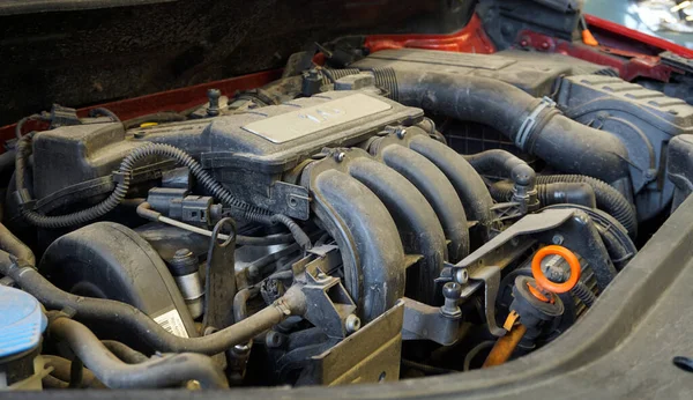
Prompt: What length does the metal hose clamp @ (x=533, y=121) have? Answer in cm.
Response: approximately 8.5 centimeters

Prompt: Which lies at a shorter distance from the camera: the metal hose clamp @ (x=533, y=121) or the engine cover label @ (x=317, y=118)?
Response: the engine cover label

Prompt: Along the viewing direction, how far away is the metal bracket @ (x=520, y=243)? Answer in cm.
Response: approximately 140.2 centimeters

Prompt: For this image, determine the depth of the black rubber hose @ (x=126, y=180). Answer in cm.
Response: approximately 134.9 centimeters

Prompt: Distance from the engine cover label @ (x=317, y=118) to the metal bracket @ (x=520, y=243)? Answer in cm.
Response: approximately 29.1 centimeters

